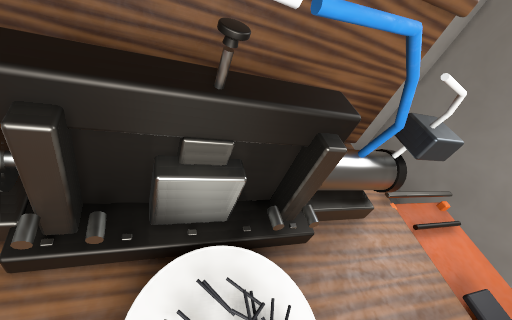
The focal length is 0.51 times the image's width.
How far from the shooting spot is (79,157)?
0.567 meters

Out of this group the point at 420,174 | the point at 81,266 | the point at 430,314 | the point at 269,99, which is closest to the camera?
the point at 269,99

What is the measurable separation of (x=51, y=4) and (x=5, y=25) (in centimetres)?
13.8

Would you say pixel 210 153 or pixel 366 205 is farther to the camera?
pixel 366 205

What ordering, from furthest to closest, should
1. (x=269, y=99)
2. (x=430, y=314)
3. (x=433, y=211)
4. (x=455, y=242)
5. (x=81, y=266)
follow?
(x=433, y=211) > (x=455, y=242) > (x=430, y=314) > (x=81, y=266) > (x=269, y=99)

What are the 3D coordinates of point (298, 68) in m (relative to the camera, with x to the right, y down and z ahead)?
(0.165, -0.356, 1.040)

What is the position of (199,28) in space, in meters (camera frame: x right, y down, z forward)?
(-0.177, -0.413, 0.839)

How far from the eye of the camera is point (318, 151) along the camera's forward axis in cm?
66.6

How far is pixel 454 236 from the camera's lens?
4.239 ft

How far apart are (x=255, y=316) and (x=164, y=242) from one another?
28.8 cm

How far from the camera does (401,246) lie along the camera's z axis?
1.064 meters

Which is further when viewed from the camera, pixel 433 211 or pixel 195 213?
pixel 433 211

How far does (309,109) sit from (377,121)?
7.898 feet

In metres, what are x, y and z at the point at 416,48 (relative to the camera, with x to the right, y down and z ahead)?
(0.311, -0.216, 0.519)

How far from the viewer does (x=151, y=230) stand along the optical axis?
698mm

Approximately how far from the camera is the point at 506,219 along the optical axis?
1.845 m

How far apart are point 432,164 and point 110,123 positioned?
256.3cm

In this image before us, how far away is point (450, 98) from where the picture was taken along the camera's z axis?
220.9cm

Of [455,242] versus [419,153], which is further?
[455,242]

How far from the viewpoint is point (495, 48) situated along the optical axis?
194.3 cm

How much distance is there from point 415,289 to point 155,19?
4.034ft

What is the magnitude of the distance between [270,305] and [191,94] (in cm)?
52.1

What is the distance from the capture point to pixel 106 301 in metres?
0.618
